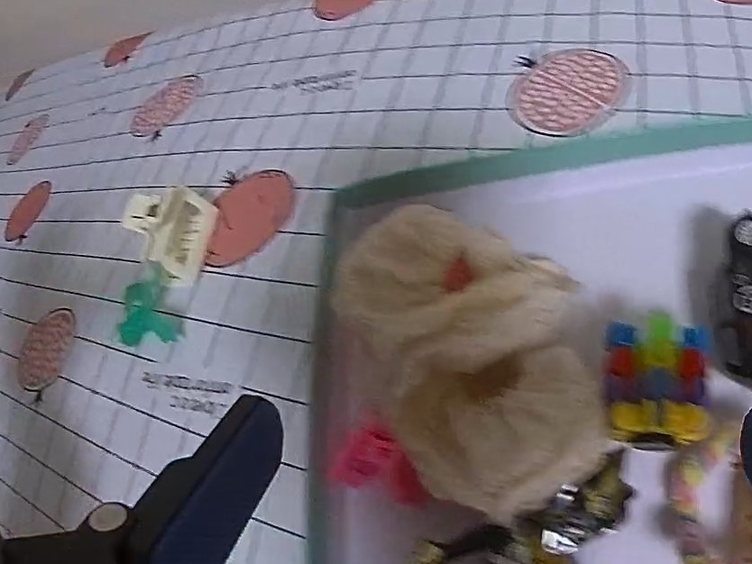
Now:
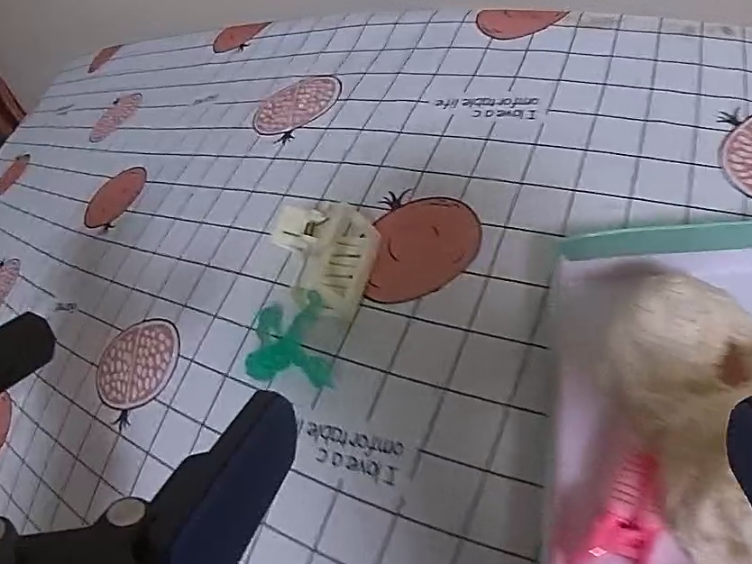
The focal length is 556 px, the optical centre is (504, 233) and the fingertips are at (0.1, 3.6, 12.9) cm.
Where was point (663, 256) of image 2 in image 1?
[434, 195]
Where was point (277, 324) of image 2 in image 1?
[140, 297]
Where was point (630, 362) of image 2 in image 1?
[350, 286]
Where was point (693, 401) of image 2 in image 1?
[412, 317]
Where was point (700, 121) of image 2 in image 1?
[497, 68]
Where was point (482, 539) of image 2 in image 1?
[288, 460]
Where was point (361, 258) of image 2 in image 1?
[201, 232]
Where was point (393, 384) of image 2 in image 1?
[224, 334]
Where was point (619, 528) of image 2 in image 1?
[370, 439]
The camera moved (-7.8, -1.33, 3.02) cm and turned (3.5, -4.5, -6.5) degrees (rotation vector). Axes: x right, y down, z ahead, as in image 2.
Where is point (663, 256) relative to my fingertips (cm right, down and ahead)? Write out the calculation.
In image 1: (434, 195)
Lens distortion: small
With the camera's turn undone = (434, 195) rotated by (-3.5, 4.5, 6.5) degrees = (481, 224)
Shift in x = 481 − 663 = -182 px
Pixels from centre = 481 − 504 = -23 px
Depth = (focal length × move right − pixels from centre × move ahead) ÷ shift = (556 × (-7.8) − (-23) × 3.02) ÷ (-182) = (-4336.8 − (-69.46)) ÷ (-182) = -4267.34 ÷ (-182) = 23.4 cm
Right of the camera ≈ 6.9 cm
Down from the camera ≈ 1.0 cm
Offset = (right, down, depth) − fingertips = (6.9, 1.0, 23.4) − (0.1, 3.6, 12.9) = (6.8, -2.6, 10.5) cm
Between the fingers? no
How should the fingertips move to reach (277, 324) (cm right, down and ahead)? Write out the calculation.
In image 1: (140, 297)
Lens distortion: too large to triangulate
Depth by eye ≈ 24.6 cm
Right of the camera ≈ -10.8 cm
Down from the camera ≈ 4.3 cm
Offset = (right, down, depth) − fingertips = (-10.8, 4.3, 24.6) − (0.1, 3.6, 12.9) = (-10.9, 0.7, 11.7) cm
Between the fingers? no
